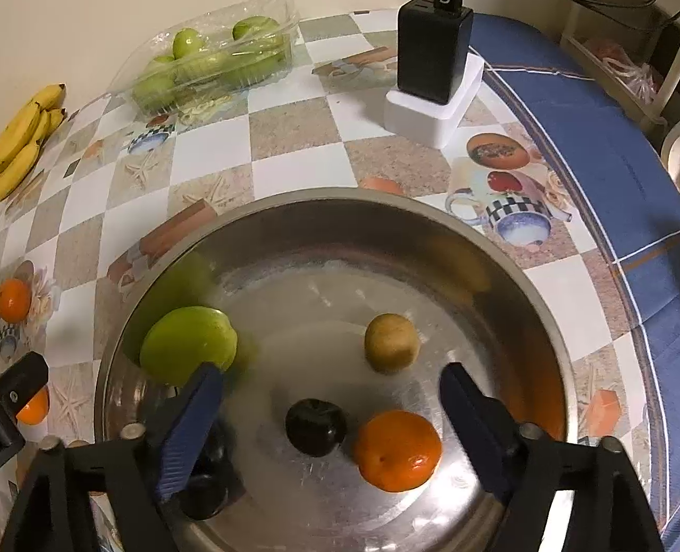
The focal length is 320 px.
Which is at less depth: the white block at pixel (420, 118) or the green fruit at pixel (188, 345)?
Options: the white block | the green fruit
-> the green fruit
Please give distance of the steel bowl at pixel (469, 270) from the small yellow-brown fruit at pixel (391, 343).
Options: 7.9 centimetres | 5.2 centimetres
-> 5.2 centimetres
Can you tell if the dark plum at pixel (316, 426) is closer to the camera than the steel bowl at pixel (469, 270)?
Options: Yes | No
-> Yes
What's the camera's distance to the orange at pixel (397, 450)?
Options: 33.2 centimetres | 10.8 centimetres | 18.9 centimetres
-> 10.8 centimetres
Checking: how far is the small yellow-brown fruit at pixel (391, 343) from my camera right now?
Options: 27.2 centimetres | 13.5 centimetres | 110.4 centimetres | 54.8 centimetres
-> 13.5 centimetres
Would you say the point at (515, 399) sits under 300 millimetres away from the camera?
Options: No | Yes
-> Yes
